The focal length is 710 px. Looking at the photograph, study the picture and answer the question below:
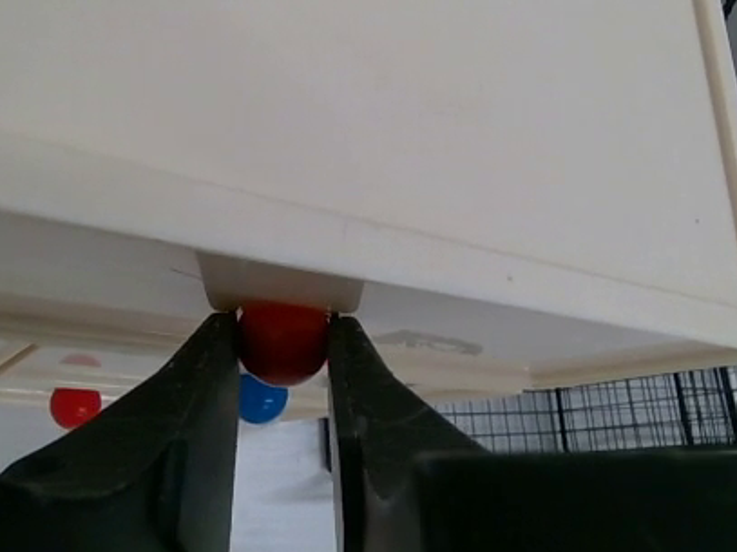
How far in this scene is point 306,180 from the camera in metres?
0.10

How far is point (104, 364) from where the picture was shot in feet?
0.61

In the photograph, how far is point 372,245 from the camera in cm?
10.9

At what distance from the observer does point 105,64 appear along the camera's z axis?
0.295ft

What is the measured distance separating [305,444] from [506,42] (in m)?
0.27

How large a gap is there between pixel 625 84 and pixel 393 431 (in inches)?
4.52

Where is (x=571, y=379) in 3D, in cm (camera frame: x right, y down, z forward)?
(6.1, 3.1, 22.0)

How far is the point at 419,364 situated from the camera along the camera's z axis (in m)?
0.20

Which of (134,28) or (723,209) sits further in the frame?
(723,209)

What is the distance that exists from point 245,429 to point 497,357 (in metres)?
0.19

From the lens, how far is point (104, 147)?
0.286ft

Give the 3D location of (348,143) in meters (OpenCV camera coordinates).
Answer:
(-0.003, -0.021, 0.112)

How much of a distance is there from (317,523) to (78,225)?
304mm

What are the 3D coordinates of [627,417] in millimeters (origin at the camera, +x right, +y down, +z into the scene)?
(182, 100, 521)

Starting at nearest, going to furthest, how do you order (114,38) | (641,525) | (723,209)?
1. (641,525)
2. (114,38)
3. (723,209)

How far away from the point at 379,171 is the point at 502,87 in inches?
1.54

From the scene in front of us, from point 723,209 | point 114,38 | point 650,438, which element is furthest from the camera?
point 650,438

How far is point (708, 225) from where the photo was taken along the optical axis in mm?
170

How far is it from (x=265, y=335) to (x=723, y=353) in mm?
112

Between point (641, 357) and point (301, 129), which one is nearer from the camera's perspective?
point (301, 129)

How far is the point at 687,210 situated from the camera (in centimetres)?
16.6

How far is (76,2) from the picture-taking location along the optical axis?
0.294ft

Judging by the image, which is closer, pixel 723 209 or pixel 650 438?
pixel 723 209
